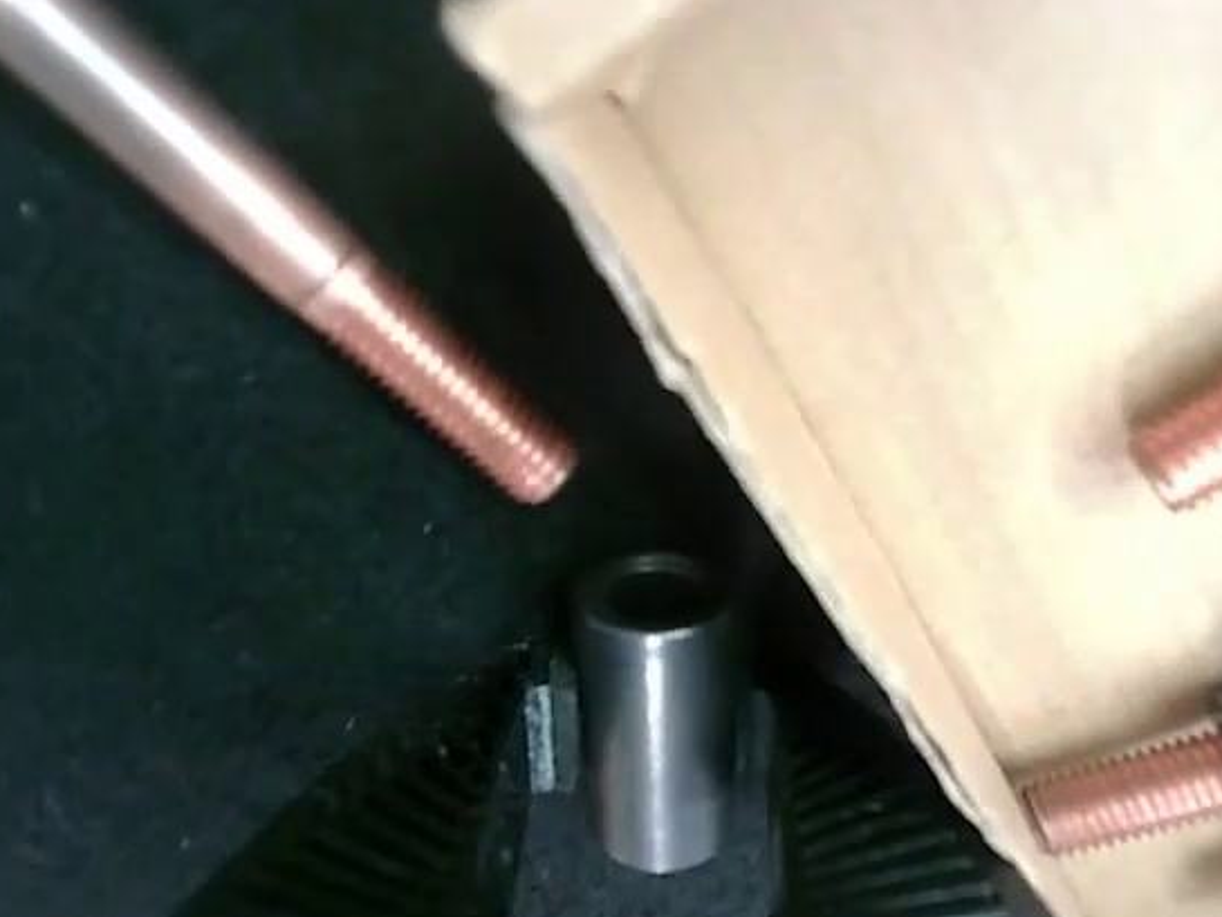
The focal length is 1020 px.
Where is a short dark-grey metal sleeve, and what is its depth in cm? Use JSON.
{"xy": [655, 680], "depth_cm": 11.1}
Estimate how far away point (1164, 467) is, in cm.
10.6
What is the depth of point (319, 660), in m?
0.128
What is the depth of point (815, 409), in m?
0.112
